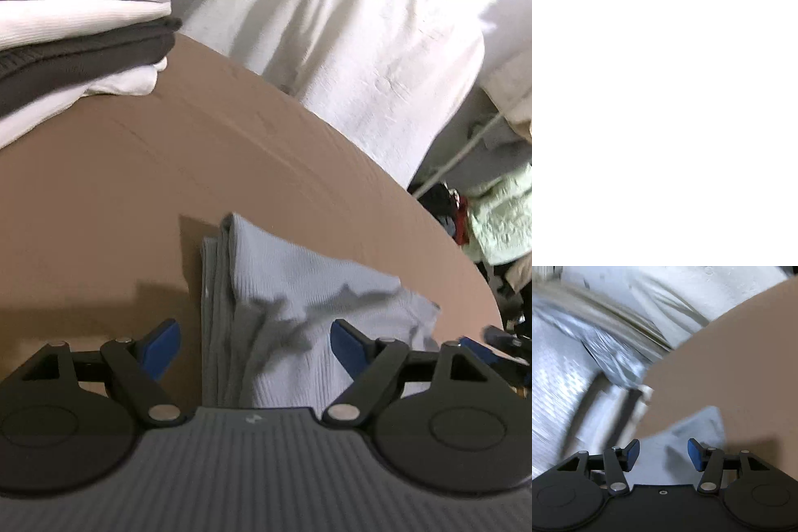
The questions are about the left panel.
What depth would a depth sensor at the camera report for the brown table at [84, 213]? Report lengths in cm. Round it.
approx. 23cm

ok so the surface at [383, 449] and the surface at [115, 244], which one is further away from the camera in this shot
the surface at [115, 244]

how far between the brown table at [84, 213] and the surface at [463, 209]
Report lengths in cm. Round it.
approx. 141cm

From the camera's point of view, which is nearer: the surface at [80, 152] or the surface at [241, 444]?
the surface at [241, 444]

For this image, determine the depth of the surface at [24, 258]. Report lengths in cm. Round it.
approx. 18cm

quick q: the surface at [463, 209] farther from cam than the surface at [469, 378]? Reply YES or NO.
YES

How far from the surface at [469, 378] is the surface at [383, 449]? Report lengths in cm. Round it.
approx. 5cm

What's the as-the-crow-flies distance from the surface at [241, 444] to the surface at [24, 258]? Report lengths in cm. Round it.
approx. 22cm

